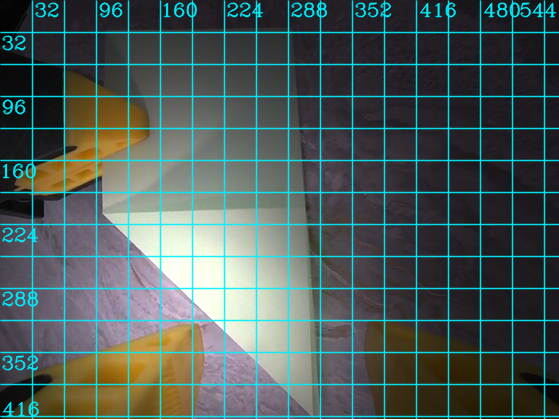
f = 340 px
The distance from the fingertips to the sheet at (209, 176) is 0.10 metres.
